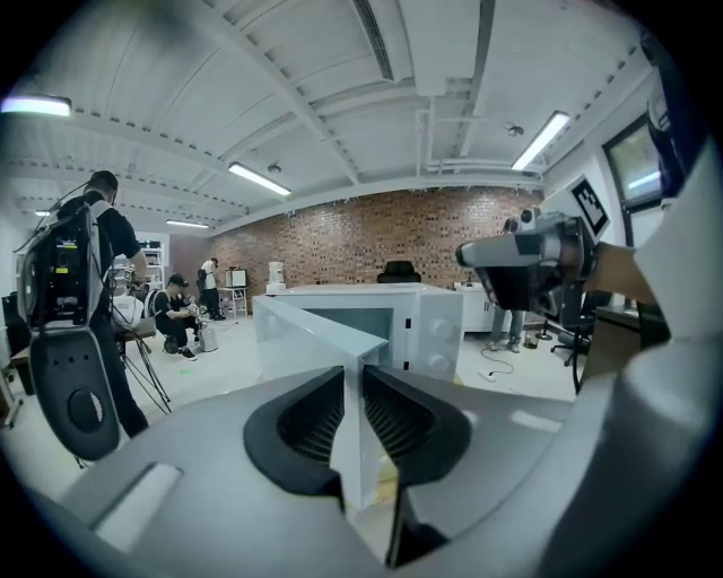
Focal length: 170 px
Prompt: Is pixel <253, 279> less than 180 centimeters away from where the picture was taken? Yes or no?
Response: No.

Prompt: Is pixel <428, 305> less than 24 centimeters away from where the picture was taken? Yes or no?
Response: No.

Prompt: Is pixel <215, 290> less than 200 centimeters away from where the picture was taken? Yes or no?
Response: No.

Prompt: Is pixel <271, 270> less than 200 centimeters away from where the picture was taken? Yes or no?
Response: No.

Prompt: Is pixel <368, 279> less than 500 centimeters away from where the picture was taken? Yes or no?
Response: Yes.

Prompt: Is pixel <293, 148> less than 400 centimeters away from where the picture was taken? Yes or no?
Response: Yes.

